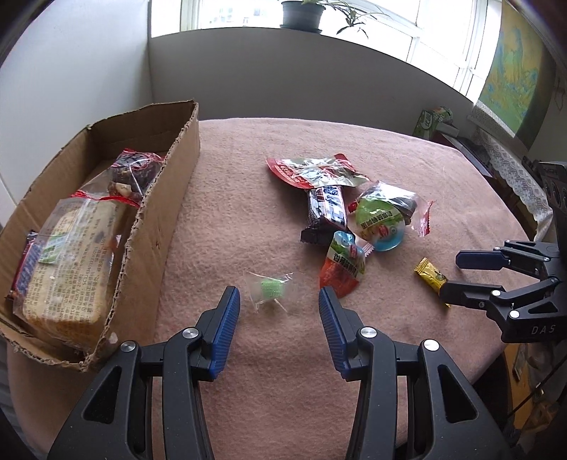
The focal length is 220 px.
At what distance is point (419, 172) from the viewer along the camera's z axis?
0.273 m

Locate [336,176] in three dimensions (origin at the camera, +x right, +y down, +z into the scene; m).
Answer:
(0.055, -0.056, 0.200)

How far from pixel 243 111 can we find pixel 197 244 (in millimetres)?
672

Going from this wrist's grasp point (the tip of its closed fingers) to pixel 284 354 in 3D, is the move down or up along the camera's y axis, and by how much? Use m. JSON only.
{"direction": "down", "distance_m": 0.033}

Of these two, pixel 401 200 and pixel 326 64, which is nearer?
pixel 401 200

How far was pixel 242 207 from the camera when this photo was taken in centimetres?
18.3

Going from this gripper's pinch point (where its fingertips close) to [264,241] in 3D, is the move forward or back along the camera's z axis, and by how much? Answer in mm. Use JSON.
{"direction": "forward", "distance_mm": 29}

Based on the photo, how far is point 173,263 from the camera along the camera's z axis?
138 millimetres

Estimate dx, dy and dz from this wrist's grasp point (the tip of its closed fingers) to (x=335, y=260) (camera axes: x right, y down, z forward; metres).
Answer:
(0.035, -0.019, 0.001)

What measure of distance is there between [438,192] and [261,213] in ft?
0.844

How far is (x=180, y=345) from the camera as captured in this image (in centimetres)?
6.7

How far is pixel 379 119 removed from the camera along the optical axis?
0.750 metres

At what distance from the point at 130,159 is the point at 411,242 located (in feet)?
0.783

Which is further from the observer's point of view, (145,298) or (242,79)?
(242,79)

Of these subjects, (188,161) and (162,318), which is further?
(188,161)

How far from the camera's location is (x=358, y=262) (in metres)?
0.143

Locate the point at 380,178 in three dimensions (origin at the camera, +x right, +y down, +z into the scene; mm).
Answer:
(123, -68, 240)

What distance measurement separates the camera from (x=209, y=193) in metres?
0.189

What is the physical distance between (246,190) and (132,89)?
1.764 feet

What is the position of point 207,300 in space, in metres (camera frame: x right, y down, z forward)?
(-0.045, 0.041, 0.126)

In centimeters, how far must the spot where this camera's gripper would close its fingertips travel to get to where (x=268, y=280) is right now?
1.1

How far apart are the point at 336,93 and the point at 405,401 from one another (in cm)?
84.6

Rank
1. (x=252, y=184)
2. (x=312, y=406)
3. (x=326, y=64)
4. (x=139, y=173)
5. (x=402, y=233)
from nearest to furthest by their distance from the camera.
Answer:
(x=312, y=406)
(x=139, y=173)
(x=402, y=233)
(x=252, y=184)
(x=326, y=64)

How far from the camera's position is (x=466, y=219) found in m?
0.217

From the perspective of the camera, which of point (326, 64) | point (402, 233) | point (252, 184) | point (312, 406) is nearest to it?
point (312, 406)

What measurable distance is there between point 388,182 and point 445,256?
11.5 cm

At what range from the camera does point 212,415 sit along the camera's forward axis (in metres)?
0.082
